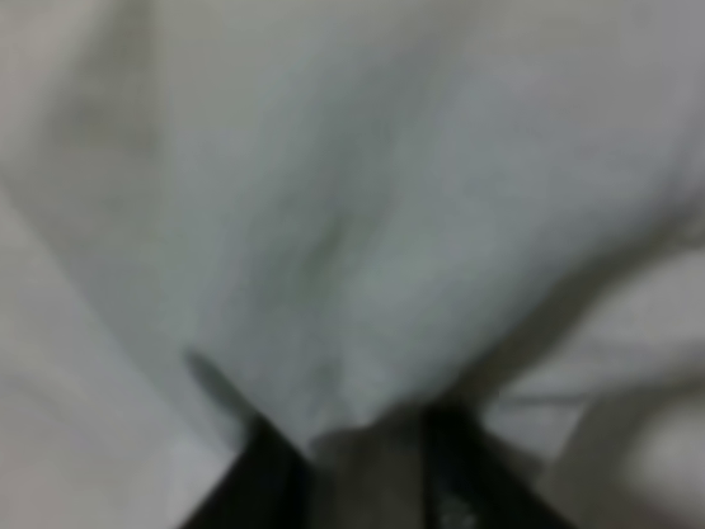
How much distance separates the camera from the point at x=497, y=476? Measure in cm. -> It's 9.8 cm away.
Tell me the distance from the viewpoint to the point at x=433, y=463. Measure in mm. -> 110 mm, roughly.
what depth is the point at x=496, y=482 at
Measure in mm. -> The depth is 97 mm.
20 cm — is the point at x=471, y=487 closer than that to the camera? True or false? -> true
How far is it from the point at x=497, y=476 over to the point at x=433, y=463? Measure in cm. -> Approximately 1.4 cm.
